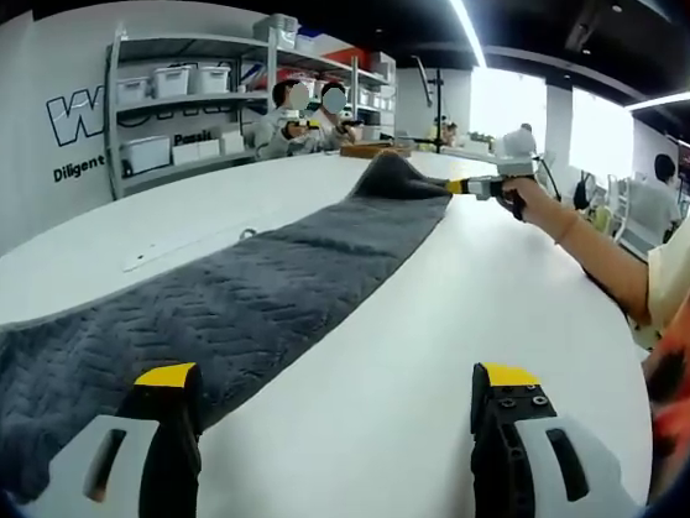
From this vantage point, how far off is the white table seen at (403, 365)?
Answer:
0.165m
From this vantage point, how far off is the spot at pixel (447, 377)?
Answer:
0.153m
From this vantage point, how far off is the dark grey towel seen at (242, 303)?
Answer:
0.200m
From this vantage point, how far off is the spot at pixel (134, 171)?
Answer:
1.467m
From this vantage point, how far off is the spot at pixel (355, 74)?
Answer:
3.008m
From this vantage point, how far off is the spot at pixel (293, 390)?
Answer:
0.145m
